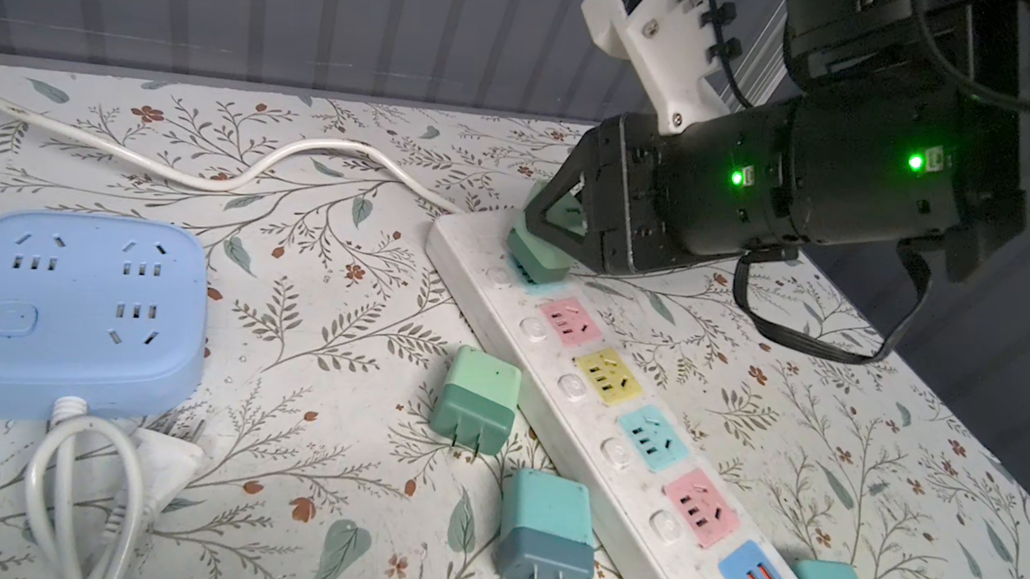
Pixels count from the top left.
To reach the teal plug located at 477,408, the blue square socket block located at 750,572 would have to move horizontally in the image, toward the left.
Toward the blue square socket block located at 750,572, the teal plug must move in the image in this vertical direction: down.
